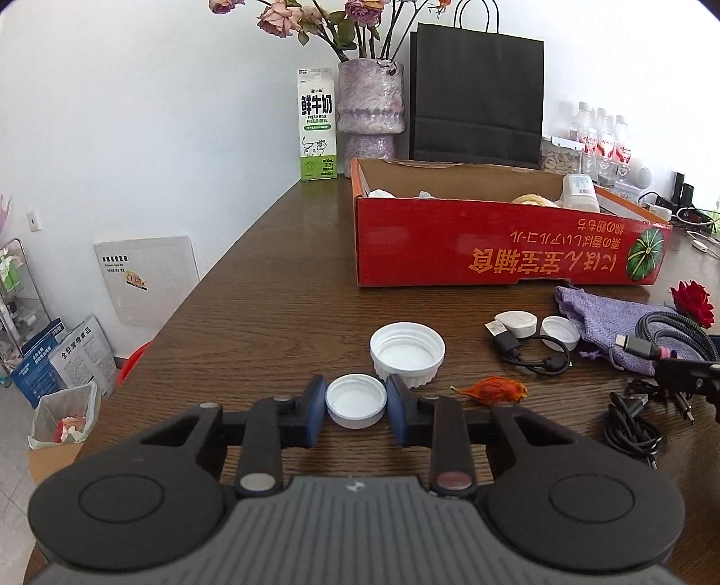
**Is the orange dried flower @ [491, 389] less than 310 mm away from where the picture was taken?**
Yes

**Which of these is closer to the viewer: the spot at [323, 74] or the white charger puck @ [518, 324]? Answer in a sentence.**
Pretty sure it's the white charger puck @ [518, 324].

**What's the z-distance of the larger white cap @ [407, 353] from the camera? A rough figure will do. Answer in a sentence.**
It's about 181 mm away.

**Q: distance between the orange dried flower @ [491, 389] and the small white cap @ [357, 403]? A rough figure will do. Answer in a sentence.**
They're about 69 mm apart.

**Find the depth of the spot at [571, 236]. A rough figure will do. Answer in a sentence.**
Its depth is about 235 mm.

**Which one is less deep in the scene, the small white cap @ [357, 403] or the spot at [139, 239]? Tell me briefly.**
The small white cap @ [357, 403], by the look of it.

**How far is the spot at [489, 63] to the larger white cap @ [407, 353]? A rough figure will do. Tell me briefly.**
Just about 611 mm.

